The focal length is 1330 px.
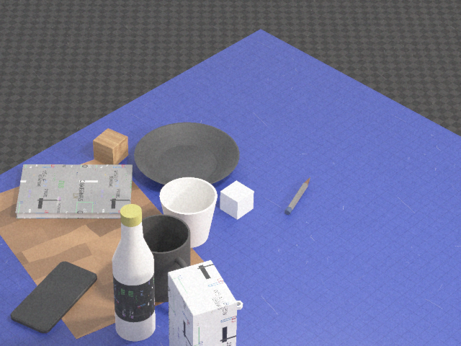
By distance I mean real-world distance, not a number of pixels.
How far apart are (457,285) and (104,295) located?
55.2 centimetres

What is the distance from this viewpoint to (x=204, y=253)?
84.37 inches

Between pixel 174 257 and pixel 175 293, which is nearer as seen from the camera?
pixel 175 293

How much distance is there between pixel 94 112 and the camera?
12.211 ft

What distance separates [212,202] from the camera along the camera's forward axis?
214.5 cm

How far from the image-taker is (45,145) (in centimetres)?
360.4

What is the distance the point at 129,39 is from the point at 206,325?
2288mm

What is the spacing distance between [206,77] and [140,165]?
12.41 inches

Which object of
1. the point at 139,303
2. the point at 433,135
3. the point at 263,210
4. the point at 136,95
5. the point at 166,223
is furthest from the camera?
the point at 136,95

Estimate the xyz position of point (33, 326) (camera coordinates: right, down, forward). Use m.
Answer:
(-0.296, 0.231, 1.999)

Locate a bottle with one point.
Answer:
(133, 279)

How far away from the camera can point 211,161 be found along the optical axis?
7.610ft

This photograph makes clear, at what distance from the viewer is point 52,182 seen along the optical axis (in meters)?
2.25

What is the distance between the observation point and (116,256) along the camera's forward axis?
6.262ft

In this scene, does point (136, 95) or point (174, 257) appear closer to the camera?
point (174, 257)

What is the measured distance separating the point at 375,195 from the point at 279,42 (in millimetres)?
487

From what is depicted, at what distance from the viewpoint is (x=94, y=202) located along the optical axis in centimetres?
221.5

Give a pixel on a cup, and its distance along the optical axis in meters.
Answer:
[191, 205], 2.182 meters

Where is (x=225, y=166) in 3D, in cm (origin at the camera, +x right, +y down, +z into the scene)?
(-0.8, -1.2, 229.7)
